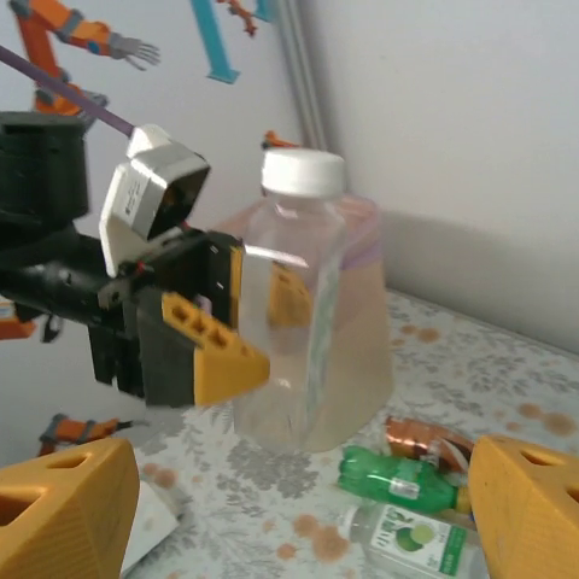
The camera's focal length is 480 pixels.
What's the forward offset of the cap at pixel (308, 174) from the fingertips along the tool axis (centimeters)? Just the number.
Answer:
14.9
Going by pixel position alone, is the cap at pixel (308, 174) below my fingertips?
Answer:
no
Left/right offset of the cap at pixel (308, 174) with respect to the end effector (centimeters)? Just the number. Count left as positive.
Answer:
-0.3
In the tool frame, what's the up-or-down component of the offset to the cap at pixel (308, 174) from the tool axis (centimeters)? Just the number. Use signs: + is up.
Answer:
+2.3
